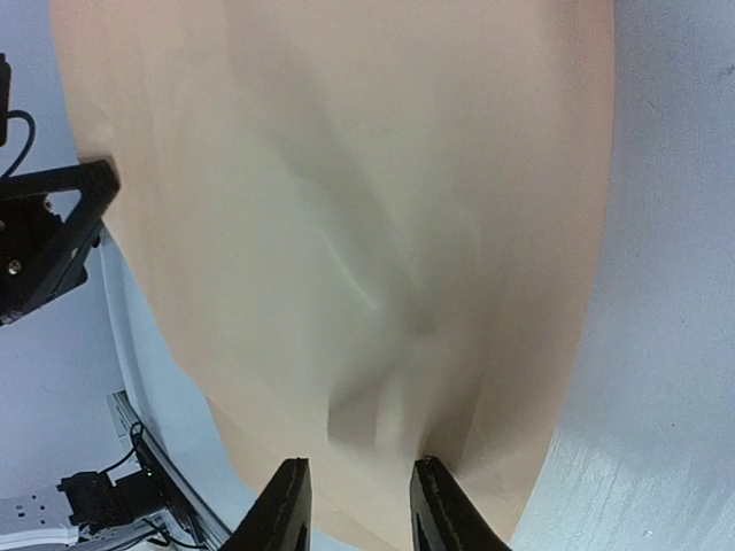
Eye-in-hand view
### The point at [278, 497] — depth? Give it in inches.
2.9in.

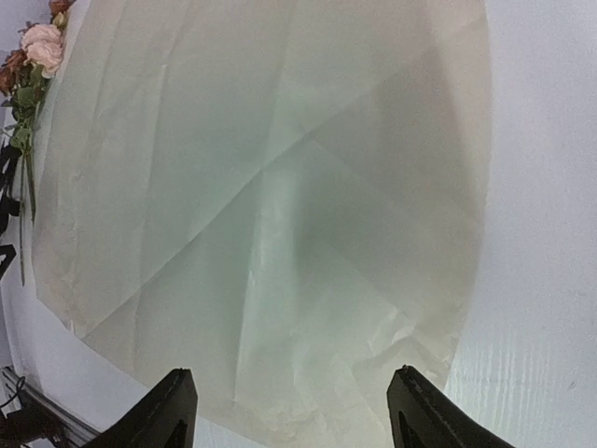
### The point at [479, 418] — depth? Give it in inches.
6.4in.

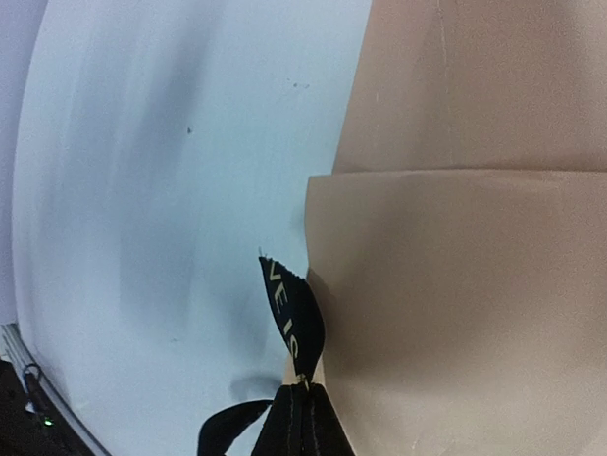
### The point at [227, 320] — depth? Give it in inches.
6.2in.

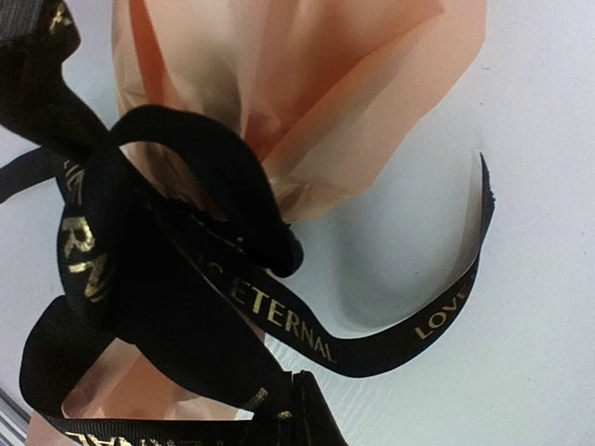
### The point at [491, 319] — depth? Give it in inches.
6.0in.

